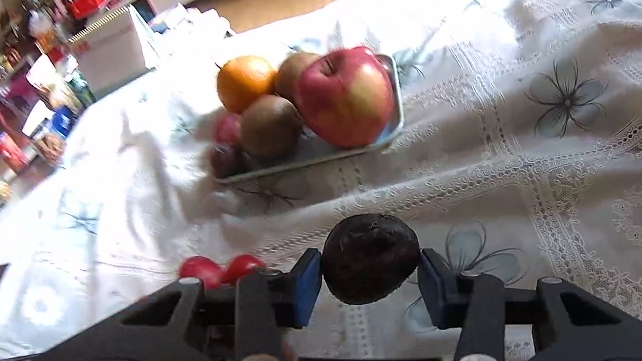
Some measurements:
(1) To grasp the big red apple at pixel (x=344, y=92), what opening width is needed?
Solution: Close to 2.9 inches.
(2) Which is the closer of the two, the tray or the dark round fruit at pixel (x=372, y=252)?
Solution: The dark round fruit is closest.
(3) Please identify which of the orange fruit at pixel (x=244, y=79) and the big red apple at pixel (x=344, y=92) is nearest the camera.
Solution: The big red apple is closest.
